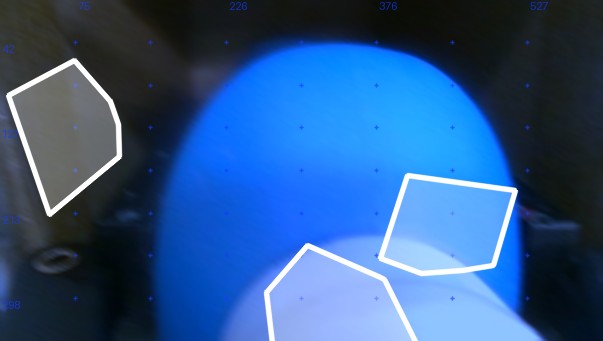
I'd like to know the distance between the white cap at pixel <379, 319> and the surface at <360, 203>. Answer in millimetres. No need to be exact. Roughly 21 mm.
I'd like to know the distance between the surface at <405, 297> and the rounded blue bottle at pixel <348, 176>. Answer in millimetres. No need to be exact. About 21 mm apart.
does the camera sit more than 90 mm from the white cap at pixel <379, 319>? no
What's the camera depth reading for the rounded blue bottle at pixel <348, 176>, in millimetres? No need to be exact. Maybe 67 mm.
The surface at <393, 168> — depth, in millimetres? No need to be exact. That's 68 mm.
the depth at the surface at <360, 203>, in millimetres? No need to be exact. That's 67 mm.
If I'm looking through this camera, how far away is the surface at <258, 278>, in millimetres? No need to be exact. 66 mm, roughly.
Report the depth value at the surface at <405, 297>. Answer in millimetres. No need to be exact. Looks like 52 mm.
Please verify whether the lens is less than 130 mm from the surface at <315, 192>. yes
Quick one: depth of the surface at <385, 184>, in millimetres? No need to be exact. Somewhere near 68 mm.
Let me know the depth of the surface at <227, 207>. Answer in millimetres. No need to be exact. The surface at <227, 207> sits about 68 mm away.
